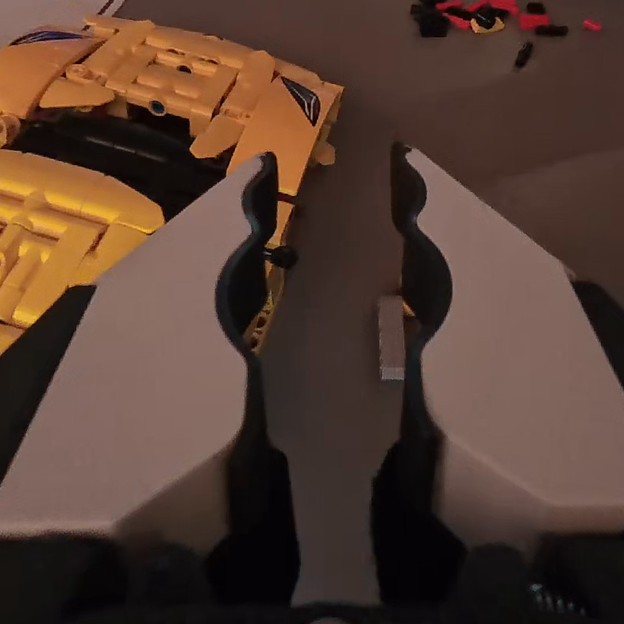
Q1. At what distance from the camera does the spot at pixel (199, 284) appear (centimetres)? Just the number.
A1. 9.5

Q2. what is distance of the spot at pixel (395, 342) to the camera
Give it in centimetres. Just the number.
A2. 22.5

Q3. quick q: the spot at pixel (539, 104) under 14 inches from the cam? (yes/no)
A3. Yes.

